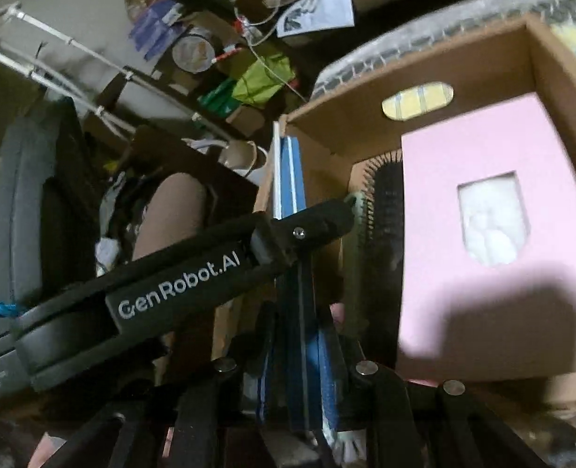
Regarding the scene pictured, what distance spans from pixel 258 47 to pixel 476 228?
1073 mm

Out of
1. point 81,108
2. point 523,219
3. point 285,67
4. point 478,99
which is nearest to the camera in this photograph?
point 523,219

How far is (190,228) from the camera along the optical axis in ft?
2.386

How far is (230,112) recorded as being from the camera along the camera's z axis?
1.396 metres

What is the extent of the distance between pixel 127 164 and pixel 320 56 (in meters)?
0.725

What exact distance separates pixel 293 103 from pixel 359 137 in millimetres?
1056

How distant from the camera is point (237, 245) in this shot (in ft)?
0.234

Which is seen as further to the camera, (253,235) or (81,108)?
(81,108)

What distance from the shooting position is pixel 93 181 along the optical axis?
0.436 feet

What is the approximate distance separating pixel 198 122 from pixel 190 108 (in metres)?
0.068

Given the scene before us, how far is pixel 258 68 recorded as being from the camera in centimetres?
101.5

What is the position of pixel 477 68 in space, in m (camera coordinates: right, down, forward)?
(0.129, -0.114, 0.142)

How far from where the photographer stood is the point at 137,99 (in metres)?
1.251

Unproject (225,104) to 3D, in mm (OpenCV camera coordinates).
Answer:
(-326, -670, 1371)

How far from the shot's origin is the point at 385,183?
0.219 m

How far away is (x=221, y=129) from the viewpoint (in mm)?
1132

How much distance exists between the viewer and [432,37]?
0.895 feet

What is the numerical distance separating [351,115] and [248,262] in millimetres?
192

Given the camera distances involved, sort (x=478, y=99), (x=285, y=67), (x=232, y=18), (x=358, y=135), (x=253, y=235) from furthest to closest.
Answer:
(x=232, y=18) > (x=285, y=67) > (x=358, y=135) > (x=478, y=99) > (x=253, y=235)

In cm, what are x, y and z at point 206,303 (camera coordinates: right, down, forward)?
(-1.9, 1.6, 6.4)

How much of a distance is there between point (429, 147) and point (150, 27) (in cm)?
169.7

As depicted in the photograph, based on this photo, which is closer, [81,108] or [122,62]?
[81,108]

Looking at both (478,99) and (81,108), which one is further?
(81,108)
